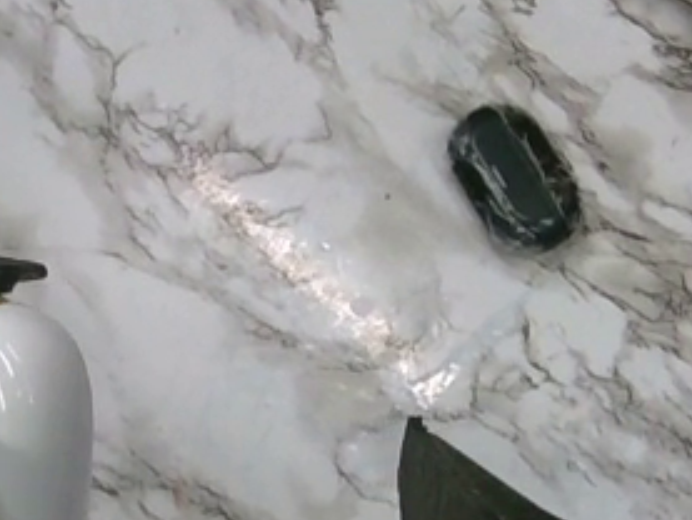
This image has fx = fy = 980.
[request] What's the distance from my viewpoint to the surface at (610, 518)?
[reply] Around 15.6 inches.
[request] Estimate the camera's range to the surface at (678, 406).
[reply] Roughly 16.0 inches.
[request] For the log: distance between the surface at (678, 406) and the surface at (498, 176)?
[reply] They're about 4.6 inches apart.
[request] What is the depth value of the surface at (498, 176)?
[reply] It's 16.3 inches away.
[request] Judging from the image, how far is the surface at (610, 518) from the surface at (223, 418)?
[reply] They're about 6.4 inches apart.
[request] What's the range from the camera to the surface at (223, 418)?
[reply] It's about 16.5 inches away.
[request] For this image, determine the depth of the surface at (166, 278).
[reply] It's about 17.2 inches away.
